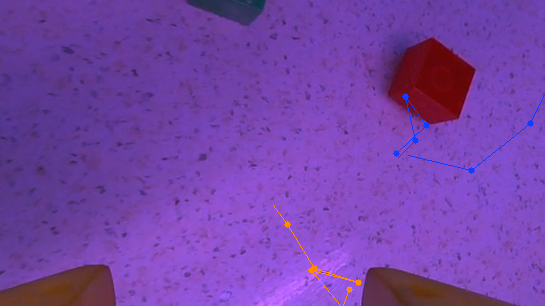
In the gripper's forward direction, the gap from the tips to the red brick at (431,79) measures 14.0cm.
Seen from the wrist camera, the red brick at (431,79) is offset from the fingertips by 9.6cm to the right.
